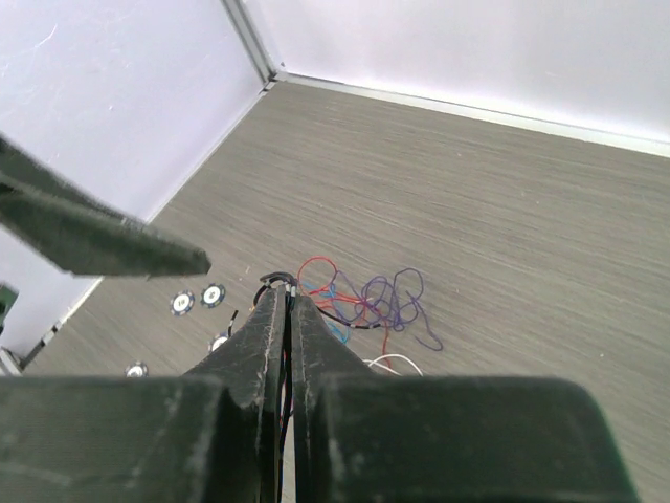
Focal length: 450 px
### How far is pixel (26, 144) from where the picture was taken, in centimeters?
64.5 cm

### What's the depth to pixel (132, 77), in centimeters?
73.6 cm

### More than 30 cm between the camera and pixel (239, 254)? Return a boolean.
True

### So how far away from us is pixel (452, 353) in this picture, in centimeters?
51.1 cm

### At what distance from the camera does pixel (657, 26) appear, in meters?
0.493 m

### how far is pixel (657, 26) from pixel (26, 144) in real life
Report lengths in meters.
0.816 m

